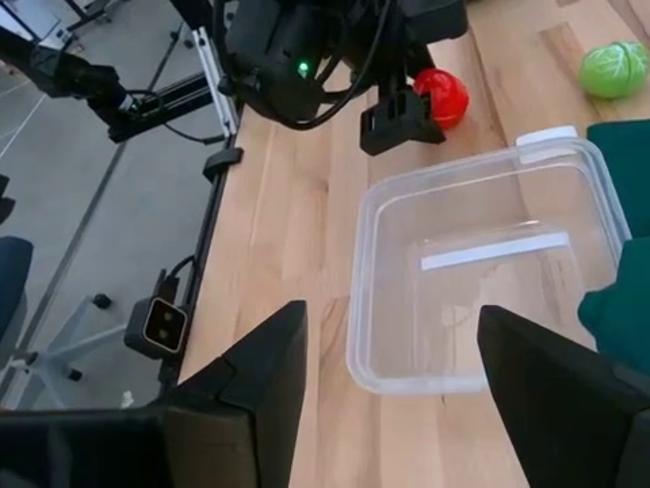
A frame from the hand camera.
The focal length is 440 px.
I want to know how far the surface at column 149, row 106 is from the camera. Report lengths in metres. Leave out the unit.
0.773
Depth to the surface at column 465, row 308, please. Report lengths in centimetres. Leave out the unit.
33.0
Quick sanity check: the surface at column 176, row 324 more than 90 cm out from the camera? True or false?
false
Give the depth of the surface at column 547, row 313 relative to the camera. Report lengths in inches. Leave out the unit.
11.8
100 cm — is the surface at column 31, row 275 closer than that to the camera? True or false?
false
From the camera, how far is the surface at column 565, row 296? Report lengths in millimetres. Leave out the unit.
301
